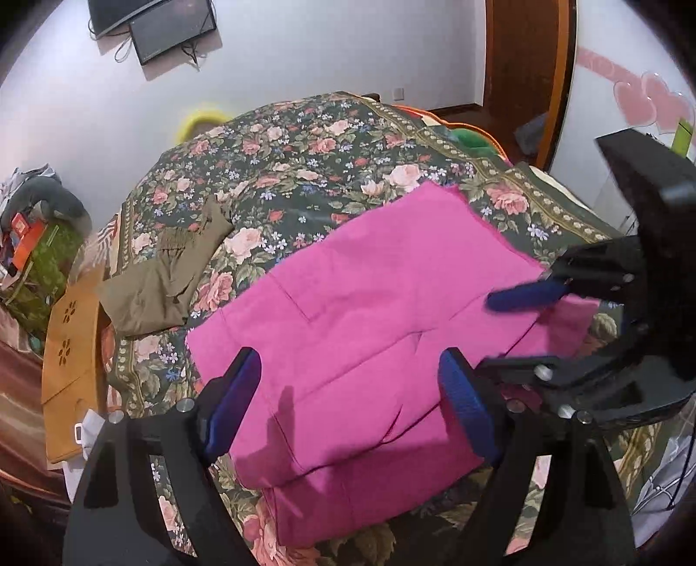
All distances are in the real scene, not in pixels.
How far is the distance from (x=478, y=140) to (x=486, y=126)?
1.744 meters

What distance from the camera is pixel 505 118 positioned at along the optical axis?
5.276 feet

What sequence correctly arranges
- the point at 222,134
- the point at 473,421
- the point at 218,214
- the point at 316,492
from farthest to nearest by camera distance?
the point at 222,134, the point at 218,214, the point at 316,492, the point at 473,421

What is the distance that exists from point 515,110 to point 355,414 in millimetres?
2342

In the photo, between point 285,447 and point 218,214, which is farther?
point 218,214

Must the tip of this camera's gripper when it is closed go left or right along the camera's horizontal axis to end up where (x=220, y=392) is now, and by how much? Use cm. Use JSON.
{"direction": "left", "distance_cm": 4.5}

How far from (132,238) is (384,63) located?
1.682 meters

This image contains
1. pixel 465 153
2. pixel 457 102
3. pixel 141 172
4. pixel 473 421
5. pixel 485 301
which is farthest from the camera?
pixel 457 102

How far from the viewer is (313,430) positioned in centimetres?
12.9

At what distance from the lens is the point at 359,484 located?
0.110 metres

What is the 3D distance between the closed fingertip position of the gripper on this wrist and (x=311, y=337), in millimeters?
51

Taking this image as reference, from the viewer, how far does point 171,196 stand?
0.518 m

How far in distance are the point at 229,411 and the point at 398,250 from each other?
0.181m

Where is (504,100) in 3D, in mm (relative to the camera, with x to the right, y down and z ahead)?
(1240, -1444, 1505)

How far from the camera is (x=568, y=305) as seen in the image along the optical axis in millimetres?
157

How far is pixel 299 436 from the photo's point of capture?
12.9cm

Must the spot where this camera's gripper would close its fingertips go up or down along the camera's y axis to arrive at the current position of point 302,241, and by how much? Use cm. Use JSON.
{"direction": "up", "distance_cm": 8.1}

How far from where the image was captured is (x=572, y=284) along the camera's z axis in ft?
0.411

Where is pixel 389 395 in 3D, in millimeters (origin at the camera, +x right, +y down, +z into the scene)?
(22, 62, 136)

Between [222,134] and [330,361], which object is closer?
[330,361]

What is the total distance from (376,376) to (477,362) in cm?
6.1

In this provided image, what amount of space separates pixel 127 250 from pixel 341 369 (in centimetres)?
58.8

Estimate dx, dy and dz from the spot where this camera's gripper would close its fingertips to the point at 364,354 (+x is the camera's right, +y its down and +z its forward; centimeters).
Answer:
(1.0, 1.0, 2.7)

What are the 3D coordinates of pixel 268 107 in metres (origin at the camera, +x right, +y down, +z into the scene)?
(-0.242, -0.515, 0.650)

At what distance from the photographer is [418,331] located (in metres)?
0.167

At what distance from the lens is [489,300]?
16.7 centimetres
